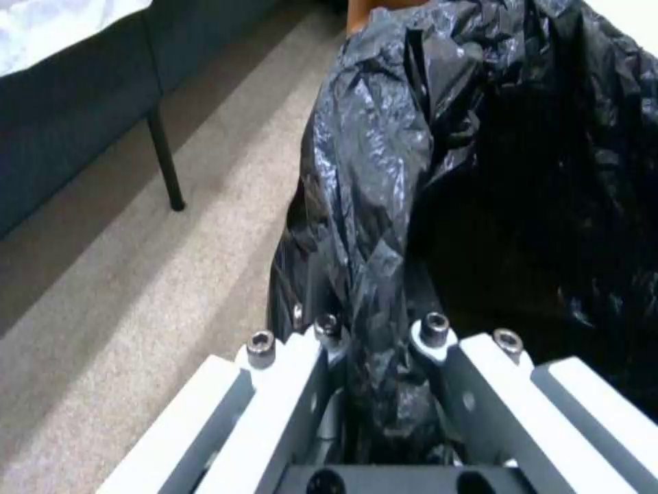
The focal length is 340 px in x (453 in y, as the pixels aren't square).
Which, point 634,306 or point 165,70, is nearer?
point 634,306

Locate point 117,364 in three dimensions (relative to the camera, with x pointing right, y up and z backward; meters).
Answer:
(-0.326, -0.139, -0.514)

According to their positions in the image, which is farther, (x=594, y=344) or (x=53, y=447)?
(x=53, y=447)

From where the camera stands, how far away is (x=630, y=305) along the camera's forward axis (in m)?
0.194

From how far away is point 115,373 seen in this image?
1.660 feet

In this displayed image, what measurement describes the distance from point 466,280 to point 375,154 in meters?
0.133

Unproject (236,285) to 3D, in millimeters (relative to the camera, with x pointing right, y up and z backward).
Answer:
(-165, -56, -606)

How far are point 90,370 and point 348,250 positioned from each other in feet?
1.847

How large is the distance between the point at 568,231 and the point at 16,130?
0.521 m

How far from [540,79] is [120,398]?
0.571 m

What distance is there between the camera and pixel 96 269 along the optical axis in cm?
60.5

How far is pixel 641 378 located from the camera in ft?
0.641

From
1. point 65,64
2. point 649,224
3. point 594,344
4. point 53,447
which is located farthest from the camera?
point 53,447

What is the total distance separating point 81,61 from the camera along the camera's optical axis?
41.1 cm

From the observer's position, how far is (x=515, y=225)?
206mm

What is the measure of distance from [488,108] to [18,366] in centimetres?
67.3

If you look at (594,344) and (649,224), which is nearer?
(649,224)

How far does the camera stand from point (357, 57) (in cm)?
13.6

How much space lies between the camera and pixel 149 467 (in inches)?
2.41

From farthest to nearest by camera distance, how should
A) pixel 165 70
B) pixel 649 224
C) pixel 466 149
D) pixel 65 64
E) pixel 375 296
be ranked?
pixel 165 70
pixel 65 64
pixel 649 224
pixel 466 149
pixel 375 296

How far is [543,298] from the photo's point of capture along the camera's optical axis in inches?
8.54

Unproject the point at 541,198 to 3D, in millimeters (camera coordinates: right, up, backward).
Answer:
(125, 20, -195)

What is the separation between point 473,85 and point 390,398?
11.7cm
